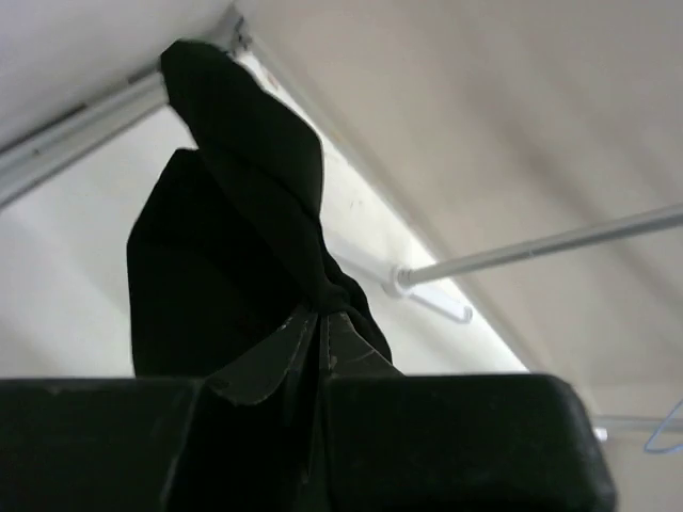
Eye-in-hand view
point [287, 191] z-depth (millimetres): 163
distance camera to point [396, 185] (millimetres): 769
point [491, 173] distance from point [396, 185] (millimetres): 173
point [149, 101] distance from point [631, 113] (millimetres): 613
extra depth of point [149, 101] over point [641, 226] (millimetres): 111
closer: point [491, 173] or point [631, 113]: point [631, 113]
real distance point [287, 191] to point [641, 226] (millimetres): 418
point [630, 491] z-depth (millimetres): 879
